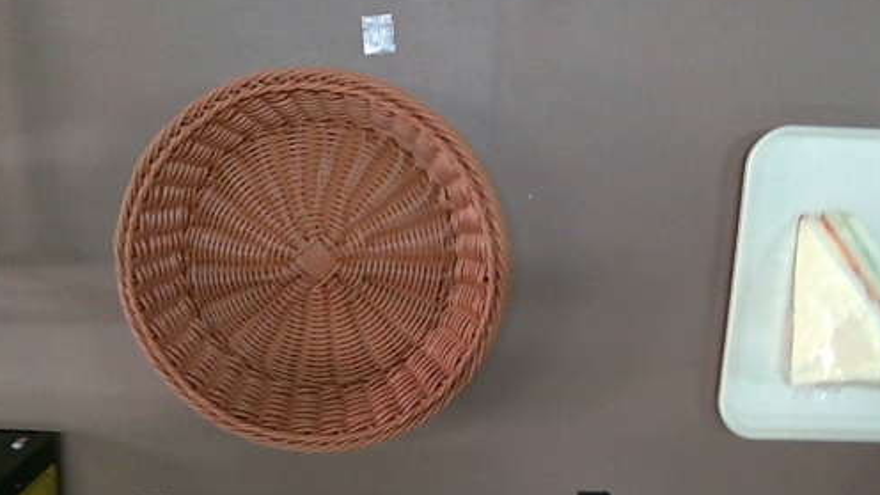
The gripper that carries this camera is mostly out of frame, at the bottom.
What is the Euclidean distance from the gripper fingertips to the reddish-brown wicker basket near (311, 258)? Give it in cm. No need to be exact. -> 40 centimeters
